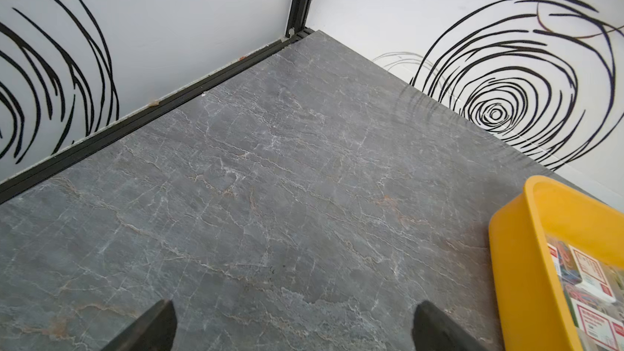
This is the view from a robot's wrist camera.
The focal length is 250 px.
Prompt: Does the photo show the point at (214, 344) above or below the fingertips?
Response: below

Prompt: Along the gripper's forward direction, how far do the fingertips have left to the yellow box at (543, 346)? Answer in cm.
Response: 4.8 cm

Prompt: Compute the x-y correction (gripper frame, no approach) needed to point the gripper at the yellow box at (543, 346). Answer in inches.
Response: 7.4 in right; 4.3 in down

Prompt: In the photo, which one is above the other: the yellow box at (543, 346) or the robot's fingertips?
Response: the robot's fingertips

